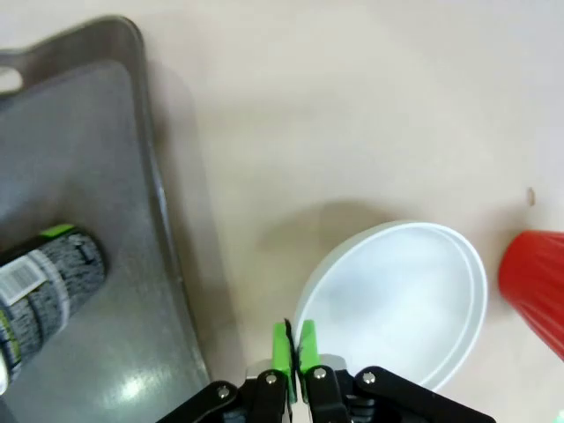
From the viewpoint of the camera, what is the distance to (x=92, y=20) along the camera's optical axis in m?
0.142

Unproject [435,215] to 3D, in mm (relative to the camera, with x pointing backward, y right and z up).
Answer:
(-204, 112, 2)

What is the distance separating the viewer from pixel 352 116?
17.7 cm

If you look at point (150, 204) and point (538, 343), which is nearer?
point (150, 204)

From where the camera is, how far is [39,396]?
0.613ft

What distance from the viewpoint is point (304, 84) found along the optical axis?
168 mm

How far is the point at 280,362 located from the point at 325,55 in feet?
0.522

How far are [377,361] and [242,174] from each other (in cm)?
13.1

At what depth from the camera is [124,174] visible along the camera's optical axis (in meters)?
0.166

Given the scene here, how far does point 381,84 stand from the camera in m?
0.175

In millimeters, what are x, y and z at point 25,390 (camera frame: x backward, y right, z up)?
(-184, -216, -149)

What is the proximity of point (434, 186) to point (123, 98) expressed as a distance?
204mm

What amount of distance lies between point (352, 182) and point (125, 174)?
0.133 m

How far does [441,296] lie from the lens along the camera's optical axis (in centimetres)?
15.8

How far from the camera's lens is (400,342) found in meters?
0.165

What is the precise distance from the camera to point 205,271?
184 mm

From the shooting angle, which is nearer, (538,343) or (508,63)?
(508,63)

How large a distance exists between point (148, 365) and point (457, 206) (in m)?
0.246

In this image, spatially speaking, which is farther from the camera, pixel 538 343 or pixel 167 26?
pixel 538 343

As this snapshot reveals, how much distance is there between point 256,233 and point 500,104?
21.3 centimetres

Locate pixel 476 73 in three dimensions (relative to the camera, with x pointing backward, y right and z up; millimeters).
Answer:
(-188, 150, 108)
